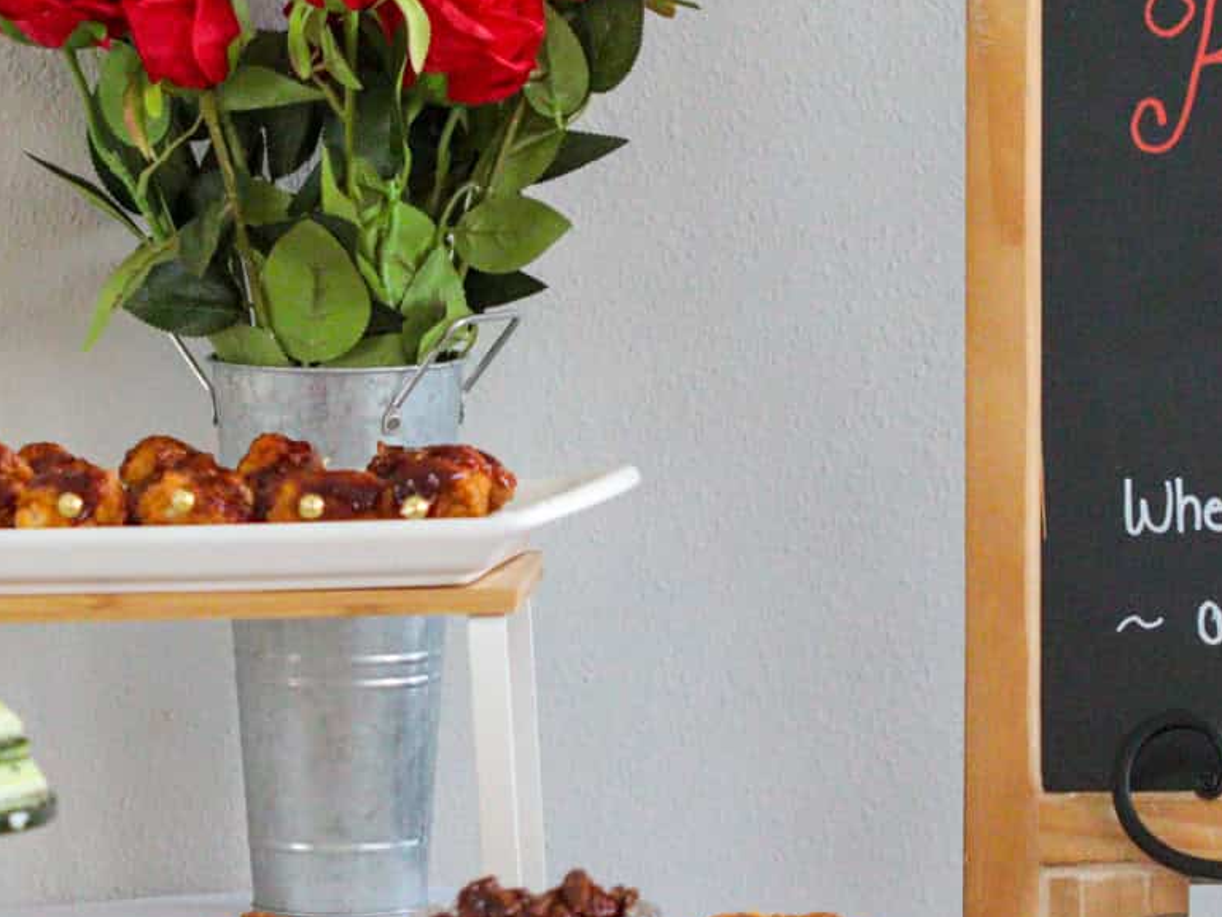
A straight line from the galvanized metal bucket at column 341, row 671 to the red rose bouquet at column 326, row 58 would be 0.27 metres long.
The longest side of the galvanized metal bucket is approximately 0.24 metres.
